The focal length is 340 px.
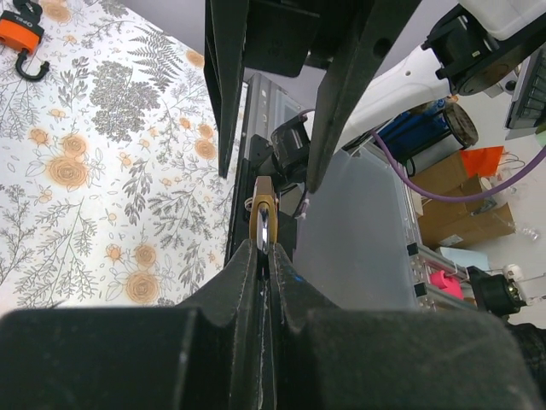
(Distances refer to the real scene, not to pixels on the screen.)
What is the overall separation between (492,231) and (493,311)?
129.2 cm

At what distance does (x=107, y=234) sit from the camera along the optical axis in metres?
0.411

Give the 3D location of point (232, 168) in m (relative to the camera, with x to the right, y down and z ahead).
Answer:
(-0.060, -0.069, 0.591)

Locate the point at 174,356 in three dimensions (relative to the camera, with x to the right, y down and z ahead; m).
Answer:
(-0.010, 0.016, 0.036)

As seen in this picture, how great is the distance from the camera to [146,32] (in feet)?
1.990

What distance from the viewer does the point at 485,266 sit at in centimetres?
197.3

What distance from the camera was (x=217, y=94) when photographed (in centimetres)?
19.9

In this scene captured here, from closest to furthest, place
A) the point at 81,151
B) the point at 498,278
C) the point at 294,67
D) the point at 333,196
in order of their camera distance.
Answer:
the point at 294,67 < the point at 81,151 < the point at 333,196 < the point at 498,278

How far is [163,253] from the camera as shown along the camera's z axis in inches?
17.59

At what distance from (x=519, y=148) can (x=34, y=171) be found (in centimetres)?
245.9

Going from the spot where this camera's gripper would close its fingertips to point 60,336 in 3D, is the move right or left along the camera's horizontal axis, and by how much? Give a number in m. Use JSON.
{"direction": "left", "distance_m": 0.018}

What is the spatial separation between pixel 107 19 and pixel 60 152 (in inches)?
11.32

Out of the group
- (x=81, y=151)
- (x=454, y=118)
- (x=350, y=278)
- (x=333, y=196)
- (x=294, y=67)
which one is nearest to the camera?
(x=294, y=67)

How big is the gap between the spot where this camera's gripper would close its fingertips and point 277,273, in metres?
0.046

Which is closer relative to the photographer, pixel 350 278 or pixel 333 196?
pixel 350 278

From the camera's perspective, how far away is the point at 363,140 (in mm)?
861

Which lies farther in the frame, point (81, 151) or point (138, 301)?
point (81, 151)

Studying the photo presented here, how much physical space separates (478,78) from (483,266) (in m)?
1.949

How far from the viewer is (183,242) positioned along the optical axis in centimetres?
47.2

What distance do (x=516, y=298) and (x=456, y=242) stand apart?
4.398 feet

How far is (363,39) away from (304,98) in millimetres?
696

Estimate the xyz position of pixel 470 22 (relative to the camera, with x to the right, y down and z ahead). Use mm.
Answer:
(241, -218, 390)

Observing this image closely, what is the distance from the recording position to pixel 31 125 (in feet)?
1.349

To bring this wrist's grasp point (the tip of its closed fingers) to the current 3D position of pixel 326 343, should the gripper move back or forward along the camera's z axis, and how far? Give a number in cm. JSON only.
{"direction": "back", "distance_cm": 11.1}

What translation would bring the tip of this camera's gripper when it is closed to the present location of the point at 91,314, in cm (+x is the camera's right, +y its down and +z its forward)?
(-1.6, -0.7, -11.6)

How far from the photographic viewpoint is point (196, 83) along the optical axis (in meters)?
0.629

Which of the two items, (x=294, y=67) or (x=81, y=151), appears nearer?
(x=294, y=67)
